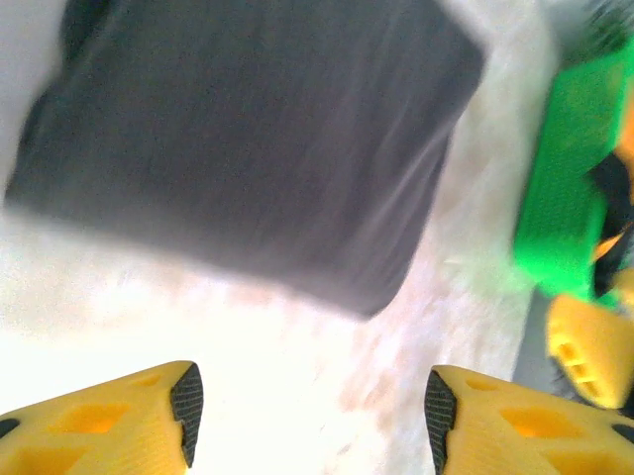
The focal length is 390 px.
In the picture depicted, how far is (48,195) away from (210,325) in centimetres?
10.6

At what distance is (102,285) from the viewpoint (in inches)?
7.01

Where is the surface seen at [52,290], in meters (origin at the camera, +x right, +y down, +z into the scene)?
(-0.110, 0.021, 0.165)

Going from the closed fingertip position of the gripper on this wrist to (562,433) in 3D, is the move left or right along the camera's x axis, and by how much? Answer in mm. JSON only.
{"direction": "right", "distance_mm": 43}

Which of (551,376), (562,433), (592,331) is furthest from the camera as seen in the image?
(551,376)

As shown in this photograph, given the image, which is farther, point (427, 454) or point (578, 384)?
point (427, 454)

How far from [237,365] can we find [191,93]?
0.511 feet

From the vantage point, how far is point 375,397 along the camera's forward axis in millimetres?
344

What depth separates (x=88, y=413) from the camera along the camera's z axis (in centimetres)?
7.2

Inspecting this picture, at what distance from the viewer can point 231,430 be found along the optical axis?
23.8cm

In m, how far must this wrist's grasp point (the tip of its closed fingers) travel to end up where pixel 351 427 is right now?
0.26

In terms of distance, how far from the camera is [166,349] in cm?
20.3

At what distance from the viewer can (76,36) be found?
160mm

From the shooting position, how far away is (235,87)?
179 mm

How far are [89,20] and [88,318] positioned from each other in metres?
0.13

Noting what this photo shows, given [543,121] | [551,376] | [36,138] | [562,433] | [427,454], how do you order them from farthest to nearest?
[551,376], [543,121], [427,454], [36,138], [562,433]

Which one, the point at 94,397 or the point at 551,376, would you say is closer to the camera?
the point at 94,397

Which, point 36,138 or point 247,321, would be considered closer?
point 36,138

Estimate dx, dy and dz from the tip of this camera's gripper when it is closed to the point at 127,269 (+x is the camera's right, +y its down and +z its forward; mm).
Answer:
(-88, -20, 91)

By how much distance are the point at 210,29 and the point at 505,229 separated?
18.20 inches

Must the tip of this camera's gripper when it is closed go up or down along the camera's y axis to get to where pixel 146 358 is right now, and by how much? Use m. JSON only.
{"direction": "down", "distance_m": 0.026}

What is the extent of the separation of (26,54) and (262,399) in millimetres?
218

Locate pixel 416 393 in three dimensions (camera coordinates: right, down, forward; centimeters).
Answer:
(10.8, 15.5, 39.4)

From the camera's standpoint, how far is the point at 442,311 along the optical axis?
0.41m

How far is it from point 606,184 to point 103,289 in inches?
19.11

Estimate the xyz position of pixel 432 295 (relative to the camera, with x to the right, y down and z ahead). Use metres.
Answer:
(0.123, 0.055, 0.393)

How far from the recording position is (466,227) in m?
0.43
